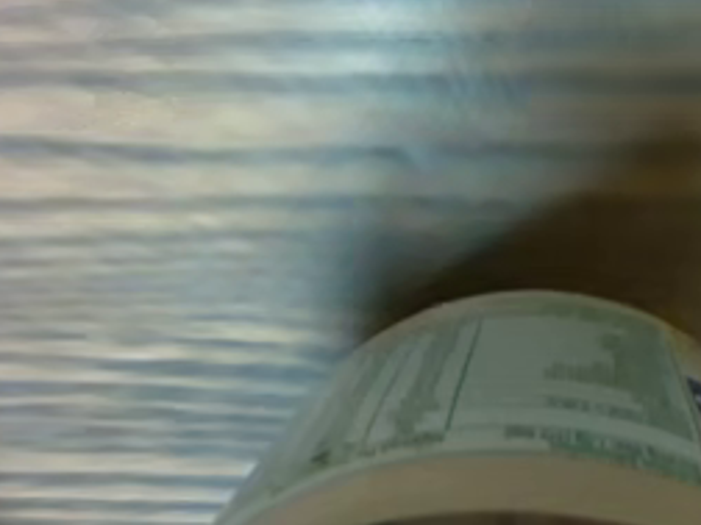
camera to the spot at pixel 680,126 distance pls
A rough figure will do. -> Approx. 5 inches
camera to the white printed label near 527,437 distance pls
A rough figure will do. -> Approx. 3 inches
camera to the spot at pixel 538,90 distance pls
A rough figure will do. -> Approx. 5 inches
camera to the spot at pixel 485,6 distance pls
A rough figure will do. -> Approx. 5 inches
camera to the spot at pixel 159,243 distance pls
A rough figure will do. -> Approx. 5 inches
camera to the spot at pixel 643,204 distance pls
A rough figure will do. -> Approx. 5 inches
